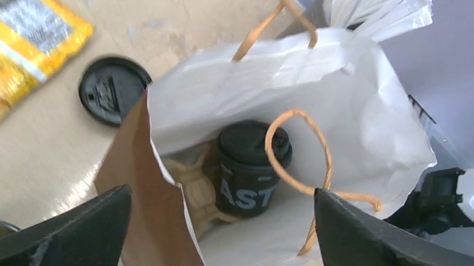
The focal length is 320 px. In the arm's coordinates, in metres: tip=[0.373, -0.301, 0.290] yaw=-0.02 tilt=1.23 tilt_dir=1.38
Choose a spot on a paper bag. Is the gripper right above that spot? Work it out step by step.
Paper bag: at (365, 121)
Where the gripper would land: (128, 231)
Gap right in the image ≈ 0.164 m
Gap up in the image ≈ 0.088 m
Image right, in the arm's axes = (cos(yaw), sin(yaw)) = (cos(-0.02), sin(-0.02)) = (1.000, -0.020)
Image up, in the arm's axes = (-sin(yaw), cos(yaw)) = (0.020, 1.000)
Move = gap right · image right + gap up · image up = 0.164 · (1.000, -0.020) + 0.088 · (0.020, 1.000) = (0.166, 0.085) m
New position = tip + move = (0.373, -0.301) + (0.166, 0.085) = (0.539, -0.216) m
Length of the move = √(0.166² + 0.085²) = 0.186 m
Lined up (within 0.02 m)? 0.186 ≥ 0.02, so no
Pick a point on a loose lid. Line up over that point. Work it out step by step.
Loose lid: at (112, 89)
Where the gripper would land: (128, 231)
Gap right in the image ≈ -0.041 m
Gap up in the image ≈ 0.170 m
Image right, in the arm's axes = (cos(yaw), sin(yaw)) = (cos(-0.02), sin(-0.02)) = (1.000, -0.020)
Image up, in the arm's axes = (-sin(yaw), cos(yaw)) = (0.020, 1.000)
Move = gap right · image right + gap up · image up = -0.041 · (1.000, -0.020) + 0.170 · (0.020, 1.000) = (-0.038, 0.171) m
New position = tip + move = (0.373, -0.301) + (-0.038, 0.171) = (0.335, -0.130) m
Length of the move = √((-0.038)² + 0.171²) = 0.175 m
Lined up to begin with (within 0.02 m)? 0.175 ≥ 0.02, so no
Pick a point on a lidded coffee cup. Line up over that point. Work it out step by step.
Lidded coffee cup: at (247, 170)
Where the gripper would land: (128, 231)
Gap right in the image ≈ 0.098 m
Gap up in the image ≈ 0.059 m
Image right, in the arm's axes = (cos(yaw), sin(yaw)) = (cos(-0.02), sin(-0.02)) = (1.000, -0.020)
Image up, in the arm's axes = (-sin(yaw), cos(yaw)) = (0.020, 1.000)
Move = gap right · image right + gap up · image up = 0.098 · (1.000, -0.020) + 0.059 · (0.020, 1.000) = (0.099, 0.057) m
New position = tip + move = (0.373, -0.301) + (0.099, 0.057) = (0.472, -0.244) m
Length of the move = √(0.099² + 0.057²) = 0.114 m
Lined up to begin with (within 0.02 m)? 0.114 ≥ 0.02, so no
